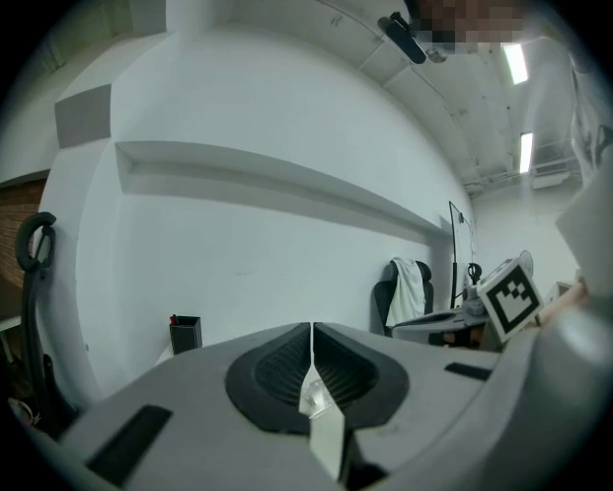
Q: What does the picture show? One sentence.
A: A fisheye view from a gripper shows its grey body and dark jaws in front of a white-walled room with a black holder, a chair draped with a white cloth, and ceiling lights.
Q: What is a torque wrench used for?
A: Tightening bolts to a set torque
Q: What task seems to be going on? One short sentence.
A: The gripper is being held or moved around a room, but the exact task isn't clear.
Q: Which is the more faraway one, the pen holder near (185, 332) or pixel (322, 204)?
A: Pixel (322, 204).
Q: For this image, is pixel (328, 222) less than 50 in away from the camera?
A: Yes.
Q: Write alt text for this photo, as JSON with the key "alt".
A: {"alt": "Fisheye view past a grey gripper into a white room with a draped black chair and a square black-and-white marker"}
